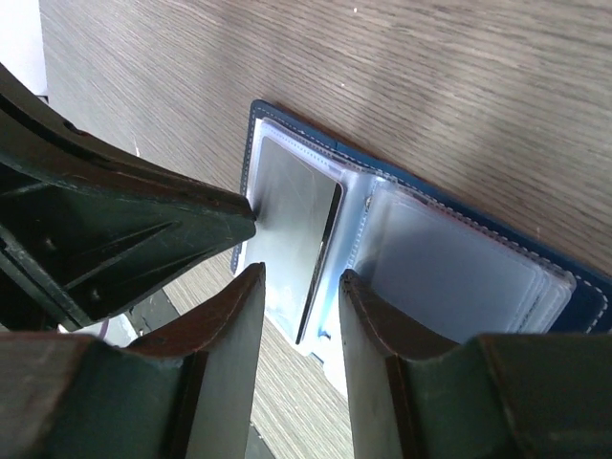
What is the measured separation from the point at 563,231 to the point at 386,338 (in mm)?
61

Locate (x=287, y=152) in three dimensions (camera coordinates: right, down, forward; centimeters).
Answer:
(-0.8, -3.2, 15.8)

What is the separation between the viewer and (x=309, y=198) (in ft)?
0.497

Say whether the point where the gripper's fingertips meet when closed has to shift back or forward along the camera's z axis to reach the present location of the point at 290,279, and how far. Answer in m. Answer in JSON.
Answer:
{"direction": "forward", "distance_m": 0.021}

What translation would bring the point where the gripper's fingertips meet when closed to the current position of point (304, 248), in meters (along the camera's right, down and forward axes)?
(0.002, -0.010, 0.009)

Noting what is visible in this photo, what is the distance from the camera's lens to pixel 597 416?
0.030m

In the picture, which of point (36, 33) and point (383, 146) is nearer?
point (383, 146)

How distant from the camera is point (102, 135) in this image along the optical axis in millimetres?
371

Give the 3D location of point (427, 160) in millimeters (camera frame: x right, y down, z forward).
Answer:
(40, -23, 124)

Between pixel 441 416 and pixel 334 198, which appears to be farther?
pixel 334 198

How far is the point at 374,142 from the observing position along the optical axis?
138 mm

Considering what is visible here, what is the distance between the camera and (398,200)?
128mm

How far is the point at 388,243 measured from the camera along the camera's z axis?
0.133m

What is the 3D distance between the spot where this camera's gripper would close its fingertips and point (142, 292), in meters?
0.068

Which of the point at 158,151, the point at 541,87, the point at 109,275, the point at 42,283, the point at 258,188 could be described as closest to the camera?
the point at 541,87

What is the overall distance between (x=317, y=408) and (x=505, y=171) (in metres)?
0.151

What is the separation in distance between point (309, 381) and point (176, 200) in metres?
0.117

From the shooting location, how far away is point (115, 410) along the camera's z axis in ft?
0.132

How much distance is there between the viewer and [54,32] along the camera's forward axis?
433 millimetres

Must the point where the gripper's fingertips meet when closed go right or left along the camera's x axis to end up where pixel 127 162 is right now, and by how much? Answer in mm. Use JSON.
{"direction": "left", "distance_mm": 67}

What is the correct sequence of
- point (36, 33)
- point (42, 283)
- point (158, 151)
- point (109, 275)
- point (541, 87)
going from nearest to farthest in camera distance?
point (541, 87) → point (42, 283) → point (109, 275) → point (158, 151) → point (36, 33)

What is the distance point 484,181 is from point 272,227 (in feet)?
0.307

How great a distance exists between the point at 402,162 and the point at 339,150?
26 mm

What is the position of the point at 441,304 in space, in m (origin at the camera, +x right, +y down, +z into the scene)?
(0.043, 0.025, 0.121)

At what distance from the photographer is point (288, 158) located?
15.8 cm

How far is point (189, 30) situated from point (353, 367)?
20.9 cm

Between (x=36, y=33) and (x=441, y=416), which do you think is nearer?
(x=441, y=416)
